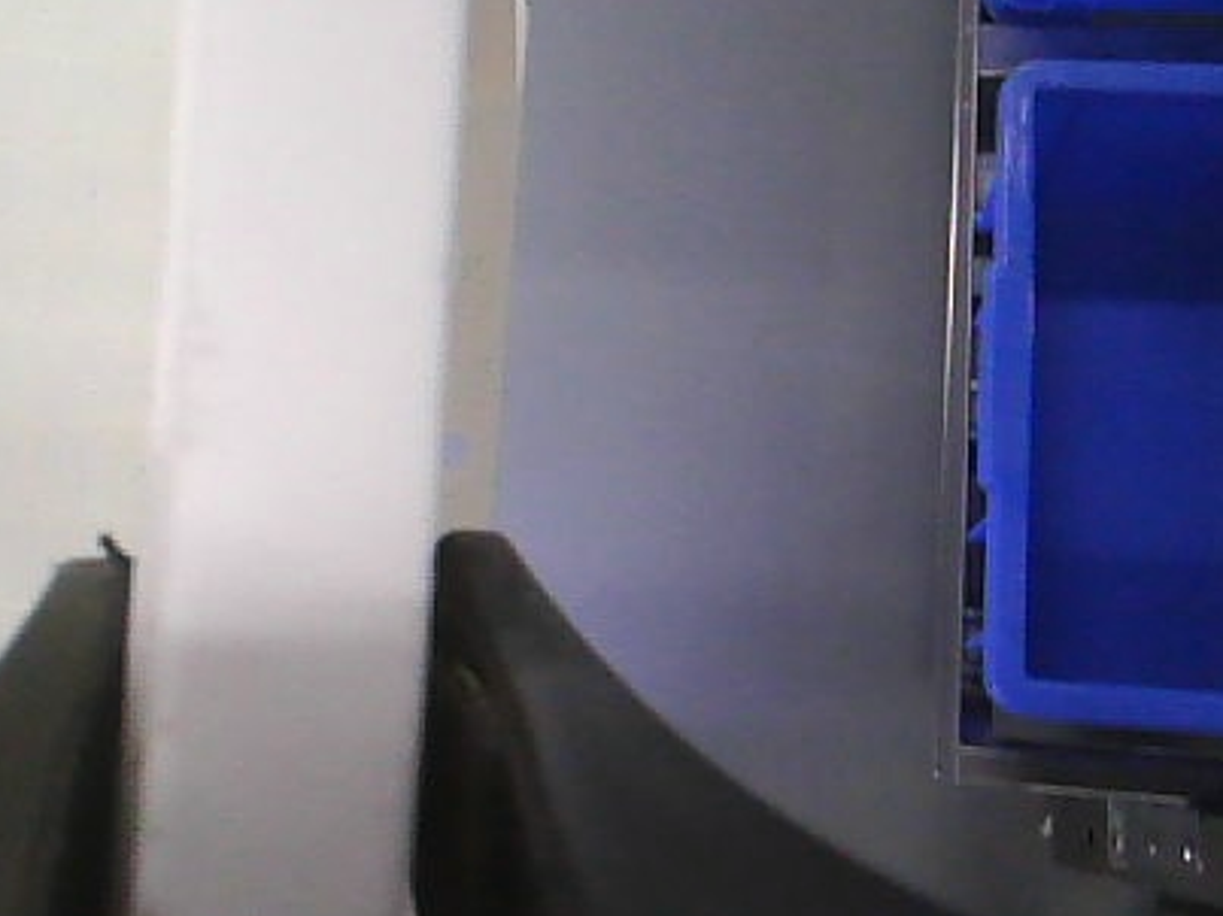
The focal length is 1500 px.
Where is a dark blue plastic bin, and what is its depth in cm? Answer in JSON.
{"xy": [1203, 432], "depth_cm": 90.0}
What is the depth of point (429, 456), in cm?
9.1
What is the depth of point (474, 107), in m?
0.10
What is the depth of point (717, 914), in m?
0.07
